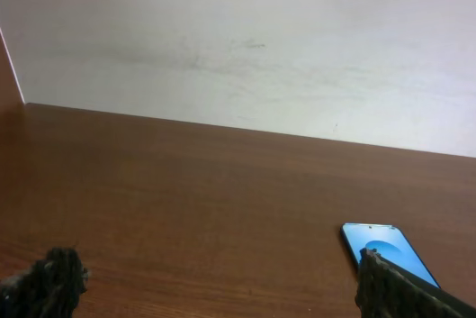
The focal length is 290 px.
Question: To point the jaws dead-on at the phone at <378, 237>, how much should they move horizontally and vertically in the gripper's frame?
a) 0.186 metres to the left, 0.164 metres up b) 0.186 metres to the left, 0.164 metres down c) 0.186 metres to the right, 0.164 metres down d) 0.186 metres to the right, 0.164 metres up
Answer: c

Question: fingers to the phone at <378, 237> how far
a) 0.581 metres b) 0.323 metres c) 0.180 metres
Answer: b

